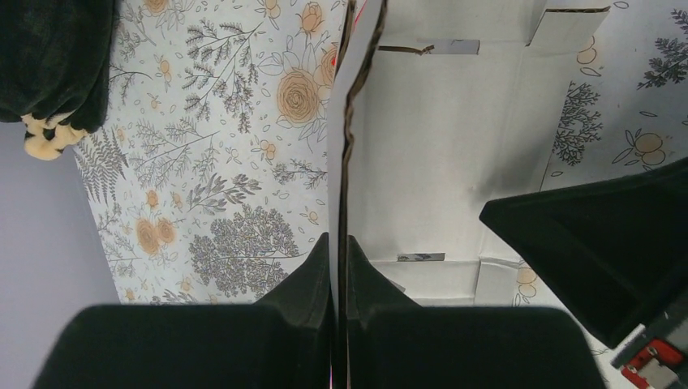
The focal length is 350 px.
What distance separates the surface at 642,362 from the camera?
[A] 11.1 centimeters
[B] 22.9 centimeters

[A]

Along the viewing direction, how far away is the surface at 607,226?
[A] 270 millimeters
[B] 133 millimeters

[B]

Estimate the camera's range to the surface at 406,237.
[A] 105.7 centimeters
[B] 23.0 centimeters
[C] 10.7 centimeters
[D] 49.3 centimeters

[B]

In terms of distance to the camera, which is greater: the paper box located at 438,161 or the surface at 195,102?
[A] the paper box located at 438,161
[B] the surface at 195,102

[B]

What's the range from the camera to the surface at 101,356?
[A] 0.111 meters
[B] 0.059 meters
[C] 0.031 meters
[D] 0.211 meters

[C]

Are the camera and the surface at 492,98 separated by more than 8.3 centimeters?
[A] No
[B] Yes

[B]

